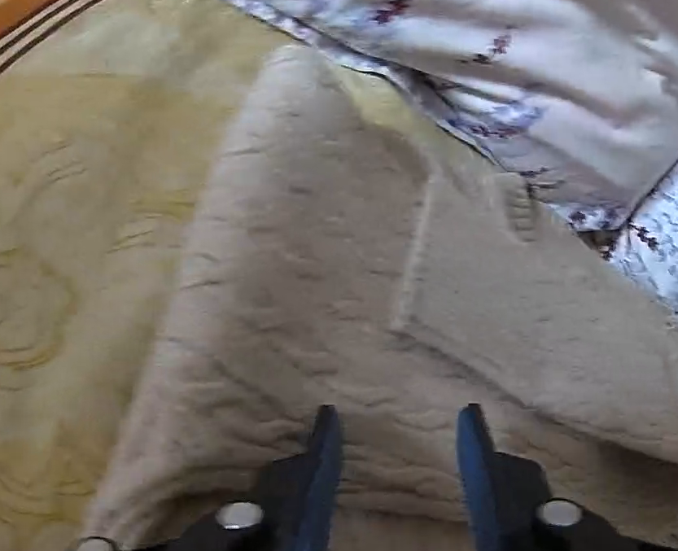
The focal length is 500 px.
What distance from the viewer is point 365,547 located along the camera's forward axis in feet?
0.389

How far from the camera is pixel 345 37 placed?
0.234m

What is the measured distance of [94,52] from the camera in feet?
0.524

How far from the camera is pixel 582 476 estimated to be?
0.549 feet

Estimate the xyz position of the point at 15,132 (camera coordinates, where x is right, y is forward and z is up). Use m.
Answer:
(-0.101, 0.127, 0.045)

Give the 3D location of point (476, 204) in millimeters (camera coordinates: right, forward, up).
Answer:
(65, 230, 34)

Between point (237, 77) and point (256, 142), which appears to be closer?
point (256, 142)

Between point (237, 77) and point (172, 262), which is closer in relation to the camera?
point (172, 262)

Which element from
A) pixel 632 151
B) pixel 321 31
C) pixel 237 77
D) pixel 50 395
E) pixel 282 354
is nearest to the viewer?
pixel 50 395

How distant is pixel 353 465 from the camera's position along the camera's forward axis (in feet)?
0.414

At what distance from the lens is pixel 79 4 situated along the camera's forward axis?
16.6 centimetres

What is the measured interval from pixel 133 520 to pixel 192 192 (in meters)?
0.102

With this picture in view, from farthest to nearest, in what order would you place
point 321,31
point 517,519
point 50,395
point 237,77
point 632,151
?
point 632,151, point 321,31, point 237,77, point 50,395, point 517,519

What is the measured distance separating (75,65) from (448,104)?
194mm

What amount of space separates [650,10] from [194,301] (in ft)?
0.902

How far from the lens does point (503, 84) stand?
24.1 centimetres

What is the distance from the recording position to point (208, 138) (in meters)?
0.173

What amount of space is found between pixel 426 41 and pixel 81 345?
20.2 centimetres

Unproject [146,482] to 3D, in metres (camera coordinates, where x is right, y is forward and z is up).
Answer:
(-0.042, 0.094, -0.043)

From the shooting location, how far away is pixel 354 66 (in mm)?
249

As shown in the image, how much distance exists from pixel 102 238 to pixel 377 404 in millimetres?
90

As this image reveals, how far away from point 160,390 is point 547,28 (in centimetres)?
24.0

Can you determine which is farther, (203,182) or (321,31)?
(321,31)
